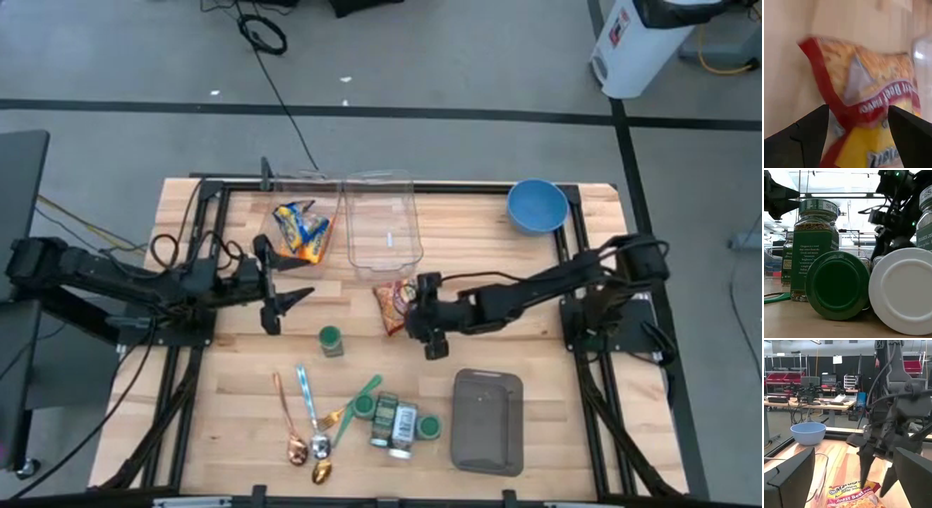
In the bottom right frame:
From where the picture was taken, the packet at [854, 499] is about 0.31 m away.
From where the picture was taken, pixel [851, 369] is about 4.24 m away.
From where the picture was taken, pixel [814, 435] is about 0.62 m away.
From where the picture was taken, pixel [775, 385] is about 4.10 m away.
